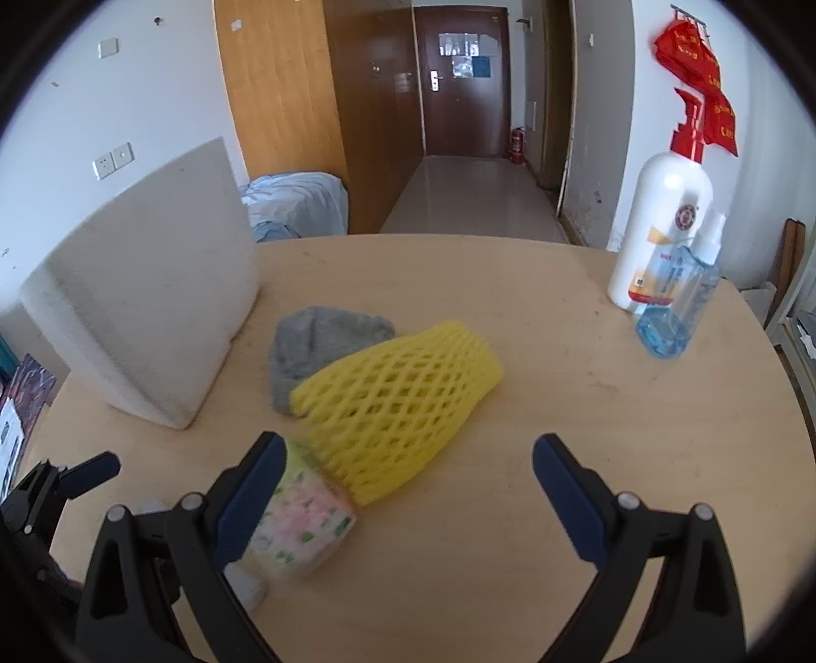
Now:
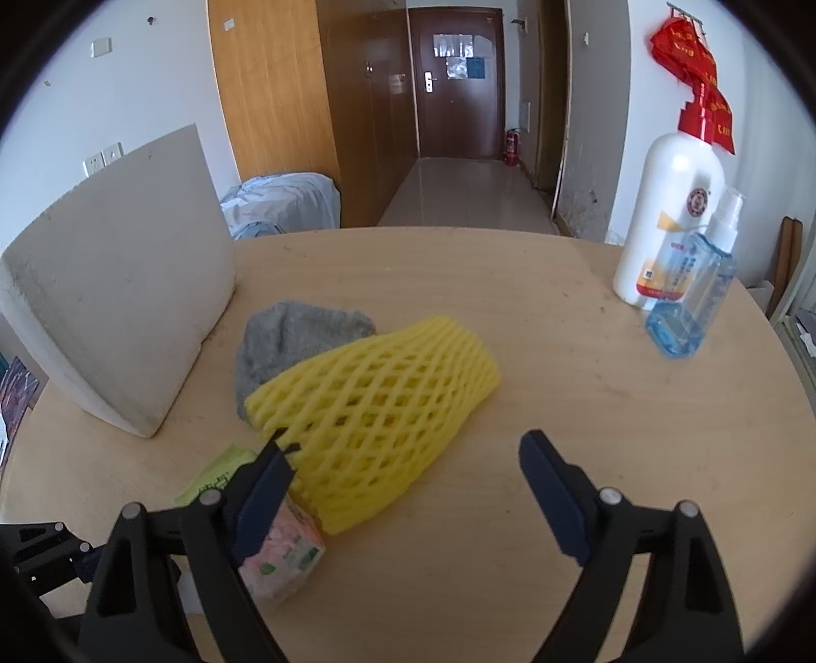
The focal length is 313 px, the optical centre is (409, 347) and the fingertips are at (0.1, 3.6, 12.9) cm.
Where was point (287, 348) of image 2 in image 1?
[318, 347]
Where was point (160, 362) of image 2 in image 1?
[195, 361]
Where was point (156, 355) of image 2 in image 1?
[191, 354]
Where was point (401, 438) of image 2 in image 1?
[420, 423]
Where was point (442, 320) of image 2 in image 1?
[453, 324]
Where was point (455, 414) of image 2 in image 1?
[464, 404]
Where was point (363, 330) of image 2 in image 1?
[384, 332]
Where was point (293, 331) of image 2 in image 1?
[323, 333]
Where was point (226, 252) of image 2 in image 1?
[251, 261]
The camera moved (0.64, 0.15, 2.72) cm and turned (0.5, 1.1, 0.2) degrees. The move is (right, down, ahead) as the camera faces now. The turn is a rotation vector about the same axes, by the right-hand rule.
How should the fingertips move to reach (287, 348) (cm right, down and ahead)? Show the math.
Match in image 1: (318, 347)
Lens distortion: too large to triangulate
Estimated depth ≈ 16.7 cm
Right of the camera ≈ -6.8 cm
Down from the camera ≈ 0.0 cm
From the fingertips = (right, down, depth) - fingertips = (-6.8, 0.0, 16.7) - (0.1, 3.6, 12.9) = (-6.9, -3.6, 3.8) cm
Is that point where the fingertips would close? no
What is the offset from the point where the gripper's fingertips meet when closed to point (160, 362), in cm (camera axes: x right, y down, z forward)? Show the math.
Match in image 1: (195, 361)
Lens distortion: too large to triangulate
Estimated depth ≈ 16.1 cm
Right of the camera ≈ -16.7 cm
Down from the camera ≈ 1.0 cm
From the fingertips = (right, down, depth) - fingertips = (-16.7, 1.0, 16.1) - (0.1, 3.6, 12.9) = (-16.8, -2.6, 3.2) cm
Is that point where the fingertips would close? no
